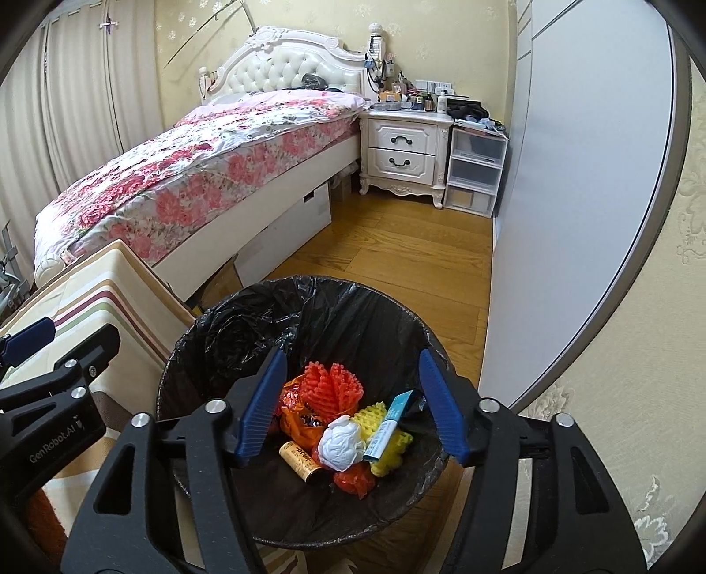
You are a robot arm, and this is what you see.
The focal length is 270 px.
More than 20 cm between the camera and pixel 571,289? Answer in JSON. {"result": true}
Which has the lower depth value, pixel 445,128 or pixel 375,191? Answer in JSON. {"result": "pixel 445,128"}
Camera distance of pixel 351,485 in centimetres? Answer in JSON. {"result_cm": 20.3}
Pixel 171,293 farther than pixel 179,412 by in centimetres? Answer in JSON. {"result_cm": 16.3}
